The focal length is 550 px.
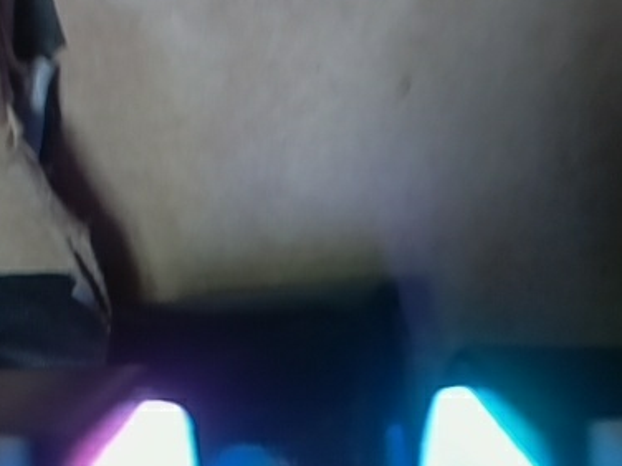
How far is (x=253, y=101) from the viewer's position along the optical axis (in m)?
0.08

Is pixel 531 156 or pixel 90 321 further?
pixel 90 321

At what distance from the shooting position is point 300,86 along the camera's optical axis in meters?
0.07

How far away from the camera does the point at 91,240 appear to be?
90 millimetres

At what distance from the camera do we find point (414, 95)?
71 mm

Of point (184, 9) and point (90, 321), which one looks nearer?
point (184, 9)

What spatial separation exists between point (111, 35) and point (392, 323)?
0.06 meters

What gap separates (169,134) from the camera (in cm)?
8.0

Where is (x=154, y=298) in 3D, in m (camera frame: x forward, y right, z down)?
(0.091, -0.026, 0.011)

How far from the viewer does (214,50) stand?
0.07 metres

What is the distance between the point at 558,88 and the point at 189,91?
0.161 ft

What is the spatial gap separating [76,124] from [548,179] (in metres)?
0.07

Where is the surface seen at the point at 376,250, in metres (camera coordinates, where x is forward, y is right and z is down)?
(0.080, 0.010, 0.003)

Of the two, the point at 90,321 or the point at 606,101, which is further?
the point at 90,321

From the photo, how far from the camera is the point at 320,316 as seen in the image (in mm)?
85

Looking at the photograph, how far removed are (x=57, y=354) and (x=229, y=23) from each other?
0.07 m

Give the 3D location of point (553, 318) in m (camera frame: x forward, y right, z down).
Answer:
(0.079, 0.034, 0.012)

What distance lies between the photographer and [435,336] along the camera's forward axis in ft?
0.27

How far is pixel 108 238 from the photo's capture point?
0.09 meters

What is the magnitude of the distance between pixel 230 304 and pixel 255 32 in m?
0.04

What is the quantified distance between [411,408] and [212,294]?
3.6cm
